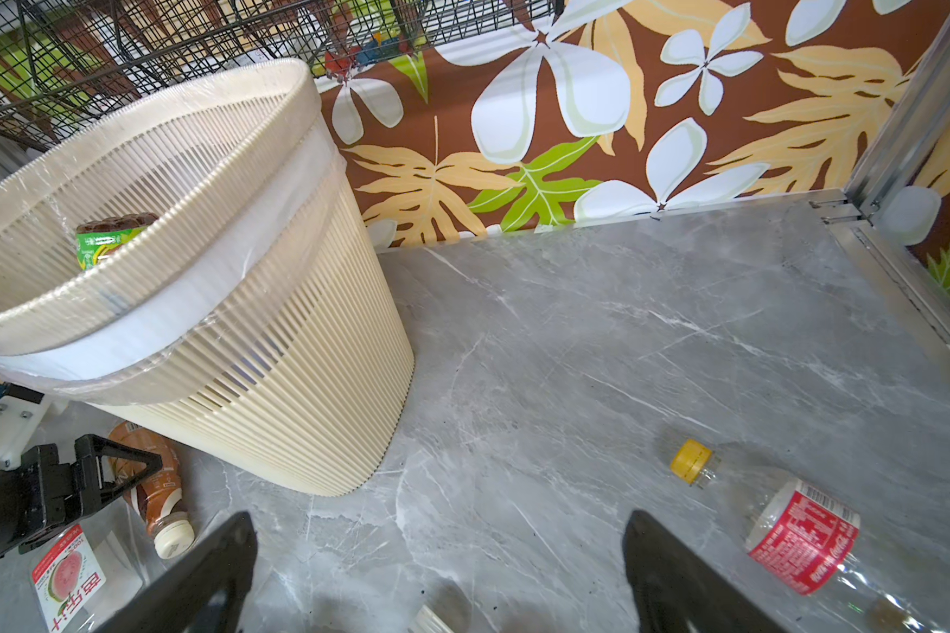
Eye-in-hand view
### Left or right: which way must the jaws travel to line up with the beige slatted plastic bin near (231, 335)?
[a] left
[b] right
[a] left

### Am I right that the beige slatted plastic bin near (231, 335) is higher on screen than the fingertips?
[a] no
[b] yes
[b] yes

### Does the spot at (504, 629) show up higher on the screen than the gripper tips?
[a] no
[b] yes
[a] no

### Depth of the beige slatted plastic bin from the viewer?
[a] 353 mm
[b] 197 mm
[b] 197 mm

